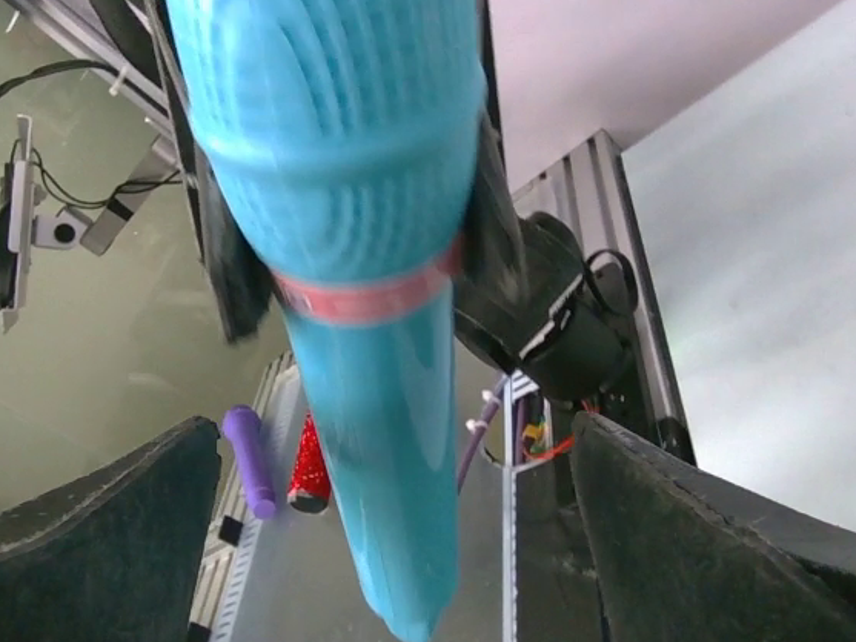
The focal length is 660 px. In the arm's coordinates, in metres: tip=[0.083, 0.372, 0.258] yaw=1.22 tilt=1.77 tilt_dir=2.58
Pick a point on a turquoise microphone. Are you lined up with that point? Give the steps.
Turquoise microphone: pixel (354, 165)
Where the gripper would land if lowered vertically: (428, 454)
Offset right in the picture ≈ 0.045 m, ignoring height (the point only appears left of the landing spot because of the viewpoint)
Offset up in the picture ≈ -0.023 m, ignoring height (the point only appears above the landing spot because of the viewpoint)
Picture right, in the arm's axes = (cos(yaw), sin(yaw)) = (cos(1.22), sin(1.22)) = (0.344, 0.939)
Picture up, in the arm's axes = (-sin(yaw), cos(yaw)) = (-0.939, 0.344)
Move = offset right × picture right + offset up × picture up = 0.045 × (0.344, 0.939) + (-0.023) × (-0.939, 0.344) = (0.037, 0.034) m
Target = tip + move = (0.083, 0.372) + (0.037, 0.034) = (0.120, 0.406) m
Distance to move = √(0.037² + 0.034²) = 0.050 m
Lined up (within 0.02 m)? 0.050 ≥ 0.02, so no
